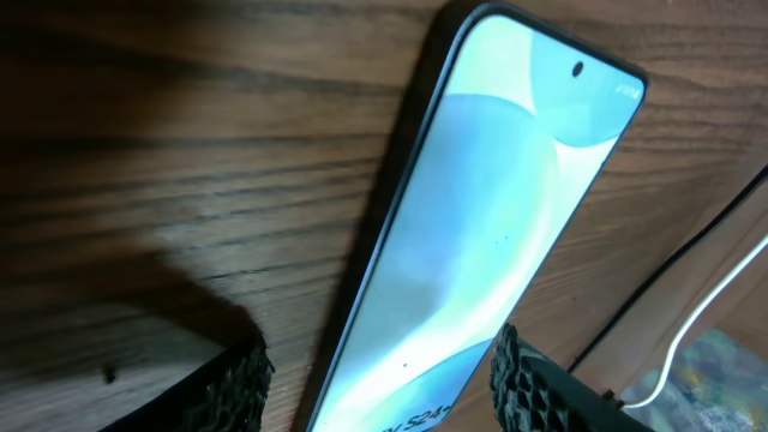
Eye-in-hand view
Is the phone less than 3.6 cm away from the gripper tips or not? Answer yes or no. no
